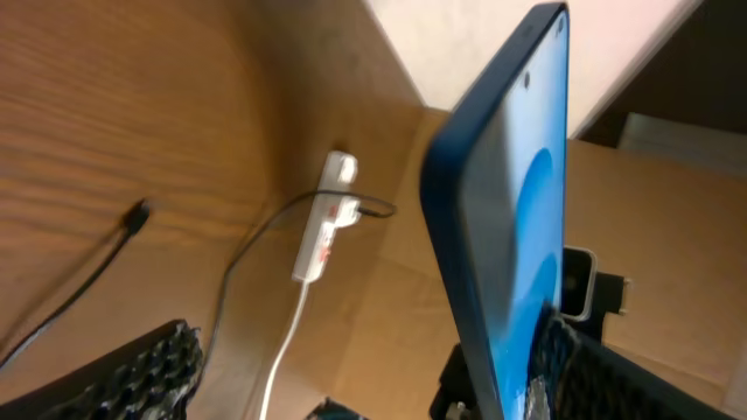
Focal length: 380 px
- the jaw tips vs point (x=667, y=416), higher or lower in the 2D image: higher
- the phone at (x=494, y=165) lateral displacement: 0.9 in to the right
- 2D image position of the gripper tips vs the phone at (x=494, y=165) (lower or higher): lower
